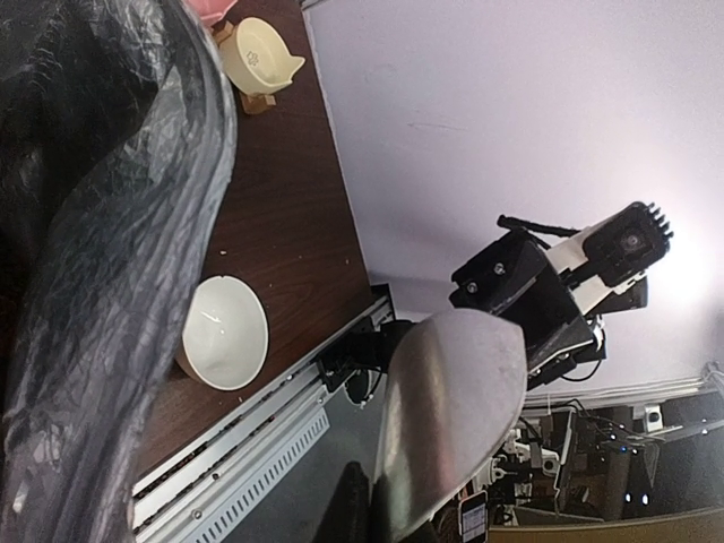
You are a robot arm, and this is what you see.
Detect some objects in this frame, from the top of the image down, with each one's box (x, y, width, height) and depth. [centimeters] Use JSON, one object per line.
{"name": "white bowl", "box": [219, 17, 86, 79], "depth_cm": 50.5}
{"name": "wooden block", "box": [213, 20, 21, 25], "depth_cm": 42.6}
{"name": "wooden block", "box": [240, 93, 36, 22], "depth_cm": 50.3}
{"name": "white bowl", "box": [176, 276, 92, 114], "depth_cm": 41.5}
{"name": "smartphone", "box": [458, 491, 30, 52], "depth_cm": 70.5}

